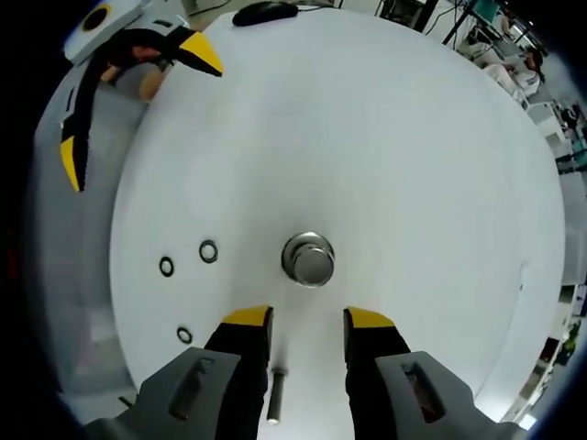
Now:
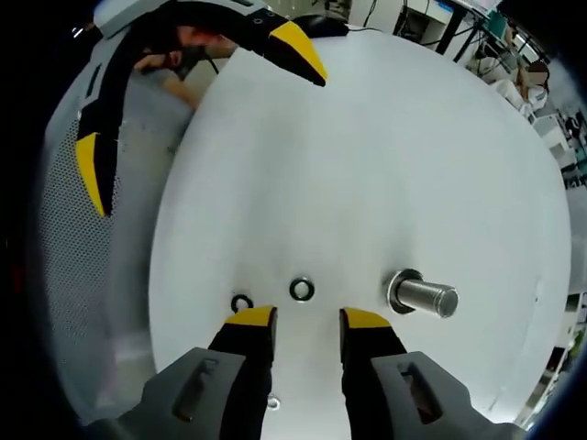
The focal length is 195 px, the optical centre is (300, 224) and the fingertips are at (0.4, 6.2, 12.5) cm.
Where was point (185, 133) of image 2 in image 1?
[141, 123]
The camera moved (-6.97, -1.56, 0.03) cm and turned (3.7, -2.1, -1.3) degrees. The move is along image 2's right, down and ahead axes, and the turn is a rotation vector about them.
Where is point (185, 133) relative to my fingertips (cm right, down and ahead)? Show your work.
Same point in image 1: (141, 123)
Lens distortion: too large to triangulate
Depth ≈ 17.4 cm
Right of the camera ≈ -12.9 cm
Down from the camera ≈ -10.3 cm
From the fingertips = (right, down, depth) - fingertips = (-12.9, -10.3, 17.4) - (0.4, 6.2, 12.5) = (-13.3, -16.5, 4.9) cm
Is that point where the fingertips would close? no
